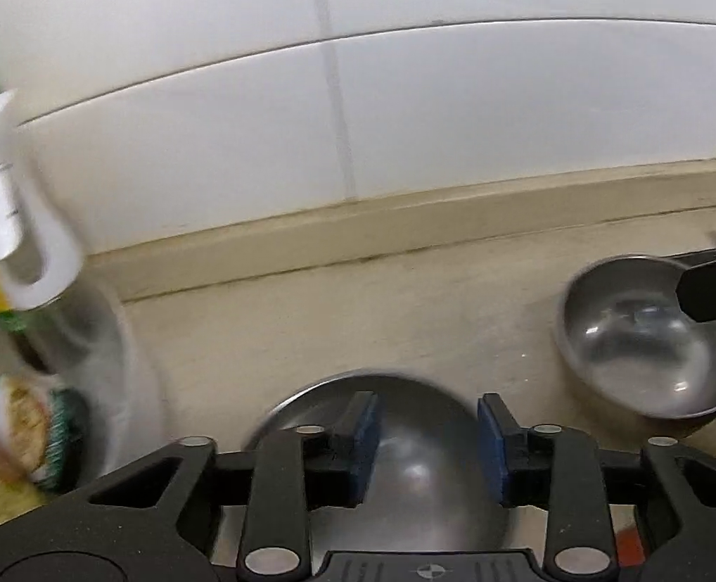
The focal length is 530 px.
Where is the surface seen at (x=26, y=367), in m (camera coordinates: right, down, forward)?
(-0.222, 0.051, 0.296)

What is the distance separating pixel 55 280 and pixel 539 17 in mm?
320

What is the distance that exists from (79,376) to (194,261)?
14.1 cm

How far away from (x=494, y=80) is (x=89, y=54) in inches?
10.55

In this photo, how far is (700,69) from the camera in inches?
12.45

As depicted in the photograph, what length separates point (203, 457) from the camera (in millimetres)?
92

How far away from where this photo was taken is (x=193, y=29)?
0.918 ft

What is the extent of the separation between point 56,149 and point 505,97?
1.034ft

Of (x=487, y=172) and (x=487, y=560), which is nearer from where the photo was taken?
(x=487, y=560)

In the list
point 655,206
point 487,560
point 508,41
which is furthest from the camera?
point 655,206

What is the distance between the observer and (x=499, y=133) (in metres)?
0.355

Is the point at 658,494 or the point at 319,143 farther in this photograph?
the point at 319,143

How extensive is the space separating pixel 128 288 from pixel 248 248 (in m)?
0.103

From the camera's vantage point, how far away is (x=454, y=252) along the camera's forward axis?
16.91 inches

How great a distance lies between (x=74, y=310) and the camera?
0.283m

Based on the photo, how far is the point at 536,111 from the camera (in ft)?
1.128

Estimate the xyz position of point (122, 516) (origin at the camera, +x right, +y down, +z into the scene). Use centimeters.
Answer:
(-3.7, 3.4, 6.9)

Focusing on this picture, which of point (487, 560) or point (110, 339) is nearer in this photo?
point (487, 560)

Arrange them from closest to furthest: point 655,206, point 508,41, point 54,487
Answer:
1. point 54,487
2. point 508,41
3. point 655,206

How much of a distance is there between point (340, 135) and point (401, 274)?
127mm

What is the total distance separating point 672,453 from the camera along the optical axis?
0.081m

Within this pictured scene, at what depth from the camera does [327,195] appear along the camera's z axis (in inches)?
14.89

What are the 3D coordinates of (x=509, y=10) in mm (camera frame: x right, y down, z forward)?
(90, -176, 287)
